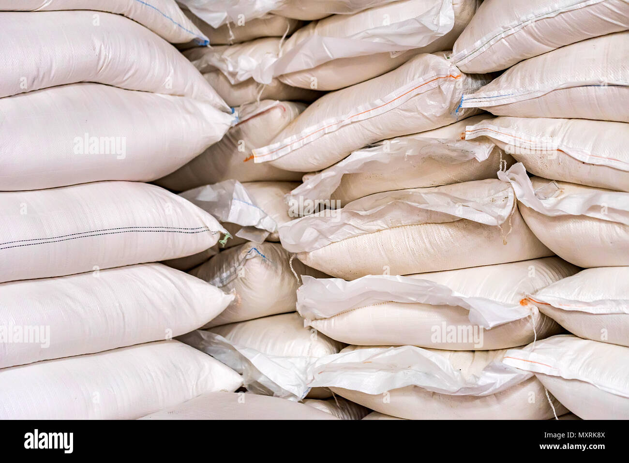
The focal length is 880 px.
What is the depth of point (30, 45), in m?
1.584
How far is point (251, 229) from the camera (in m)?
1.884
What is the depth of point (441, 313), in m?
1.663
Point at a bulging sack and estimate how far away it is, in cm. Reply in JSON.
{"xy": [436, 306], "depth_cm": 166.9}
